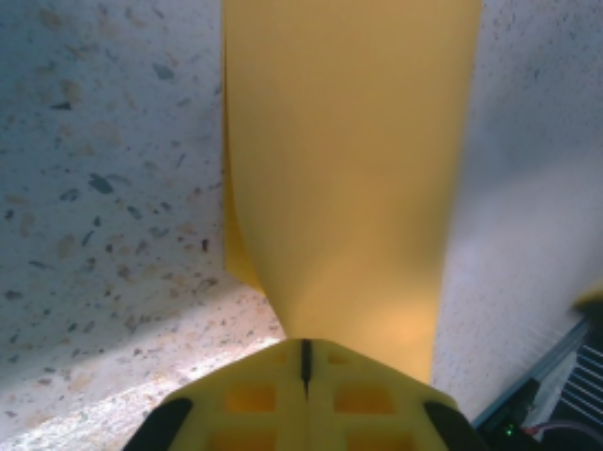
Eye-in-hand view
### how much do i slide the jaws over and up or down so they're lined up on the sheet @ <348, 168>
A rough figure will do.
Right by 1 cm and up by 4 cm.

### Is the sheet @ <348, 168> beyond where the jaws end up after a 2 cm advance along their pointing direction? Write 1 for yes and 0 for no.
1

